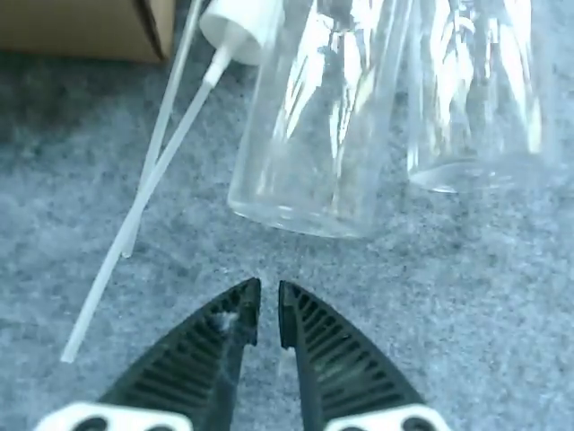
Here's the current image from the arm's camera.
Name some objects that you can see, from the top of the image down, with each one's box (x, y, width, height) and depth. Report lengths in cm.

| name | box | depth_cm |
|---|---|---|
| brown cardboard box | [0, 0, 175, 62] | 11.6 |
| clear plastic bottle | [228, 0, 184, 238] | 13.0 |
| clear plastic bottle | [408, 0, 153, 192] | 14.8 |
| white spray pump | [61, 0, 222, 363] | 12.8 |

